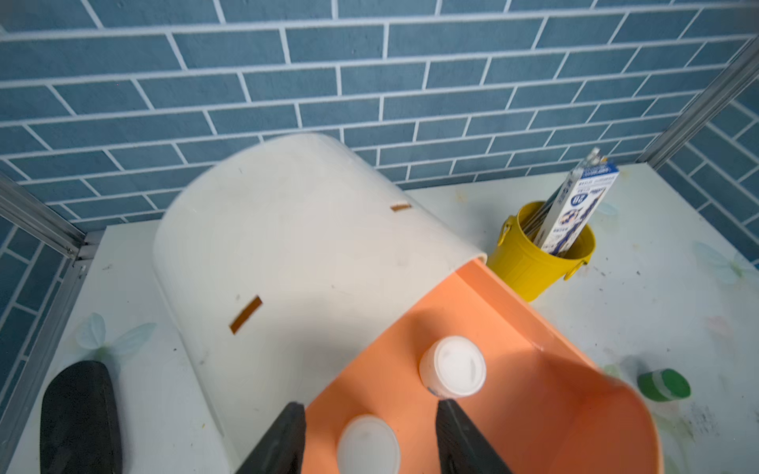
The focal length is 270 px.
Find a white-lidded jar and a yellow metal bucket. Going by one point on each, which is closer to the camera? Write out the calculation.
White-lidded jar: at (452, 366), depth ≈ 16.1 cm
Yellow metal bucket: at (525, 267), depth ≈ 35.6 cm
Comparison: 16.1 < 35.6
Closer to the camera: white-lidded jar
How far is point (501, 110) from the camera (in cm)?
45.3
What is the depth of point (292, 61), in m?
0.342
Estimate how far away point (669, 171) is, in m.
0.595
